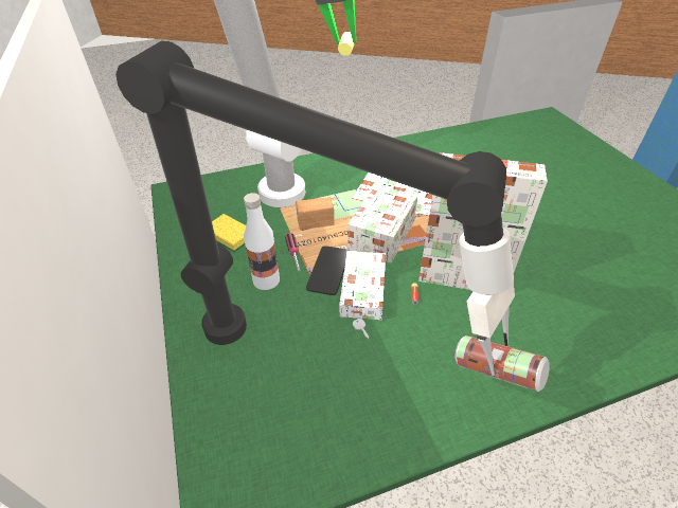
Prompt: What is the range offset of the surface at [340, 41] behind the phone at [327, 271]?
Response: The surface at [340, 41] sits 21.3 centimetres further back.

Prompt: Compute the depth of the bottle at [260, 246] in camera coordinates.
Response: It's about 91.7 centimetres away.

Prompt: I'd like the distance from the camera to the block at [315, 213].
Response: It's 112.2 centimetres away.

